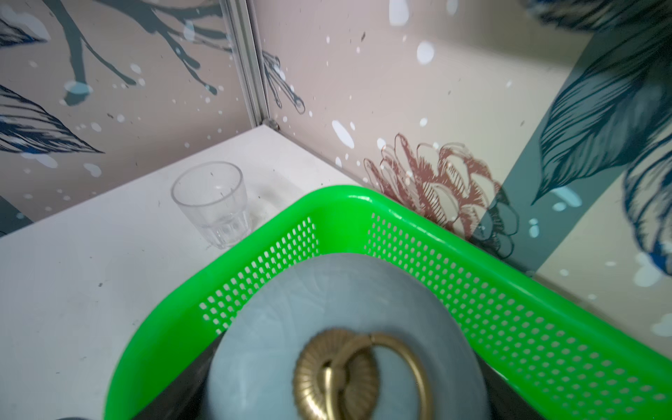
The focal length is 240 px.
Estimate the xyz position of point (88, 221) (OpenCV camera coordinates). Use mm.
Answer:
(-389, 19, 369)

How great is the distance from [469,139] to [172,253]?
429 mm

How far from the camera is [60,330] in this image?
263 mm

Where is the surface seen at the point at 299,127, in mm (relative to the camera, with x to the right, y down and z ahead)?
(-82, -171, 533)

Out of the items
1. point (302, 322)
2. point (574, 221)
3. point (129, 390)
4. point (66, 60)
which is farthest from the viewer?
point (66, 60)

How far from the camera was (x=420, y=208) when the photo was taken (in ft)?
1.305

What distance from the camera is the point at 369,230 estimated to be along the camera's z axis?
28.1 cm

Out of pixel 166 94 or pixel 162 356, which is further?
pixel 166 94

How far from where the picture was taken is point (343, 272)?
7.2 centimetres

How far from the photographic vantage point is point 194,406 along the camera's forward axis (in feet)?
0.214

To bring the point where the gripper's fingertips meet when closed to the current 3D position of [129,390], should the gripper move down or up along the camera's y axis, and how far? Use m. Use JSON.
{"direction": "down", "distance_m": 0.057}

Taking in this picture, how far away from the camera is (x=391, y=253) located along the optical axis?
0.272 meters

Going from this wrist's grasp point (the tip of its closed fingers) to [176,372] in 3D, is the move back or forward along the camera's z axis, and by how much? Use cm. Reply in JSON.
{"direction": "forward", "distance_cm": 8.3}

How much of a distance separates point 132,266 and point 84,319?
0.067 m

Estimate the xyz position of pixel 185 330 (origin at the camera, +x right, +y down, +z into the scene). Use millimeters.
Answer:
(-121, 91, 188)

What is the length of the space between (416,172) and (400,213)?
155mm

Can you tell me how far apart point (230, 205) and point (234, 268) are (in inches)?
3.72

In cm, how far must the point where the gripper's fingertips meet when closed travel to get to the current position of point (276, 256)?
16.1

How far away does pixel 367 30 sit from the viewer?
333 millimetres

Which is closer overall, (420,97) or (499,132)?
(499,132)

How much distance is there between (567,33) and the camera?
8.39 inches

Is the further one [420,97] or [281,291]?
[420,97]

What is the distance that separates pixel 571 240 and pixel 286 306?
36.8 cm

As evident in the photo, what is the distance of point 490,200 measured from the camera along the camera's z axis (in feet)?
1.062

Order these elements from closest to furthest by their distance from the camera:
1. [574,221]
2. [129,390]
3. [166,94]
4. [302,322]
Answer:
[302,322] → [129,390] → [574,221] → [166,94]

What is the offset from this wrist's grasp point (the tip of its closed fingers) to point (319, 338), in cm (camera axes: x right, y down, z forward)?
(-0.5, -2.0, -3.6)
